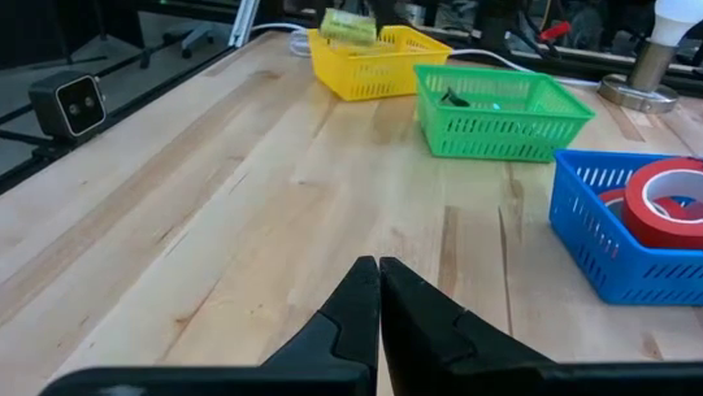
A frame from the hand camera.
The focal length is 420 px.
Measure the straight-line distance from the surface at (155, 174) to the box near (348, 27).
Answer:
0.283m
In three-dimensional space, how far apart are the surface at (395, 113) and the surface at (438, 192)?
Answer:
0.155m
what is distance of the box near (348, 27) to the camera
Answer:
0.499m
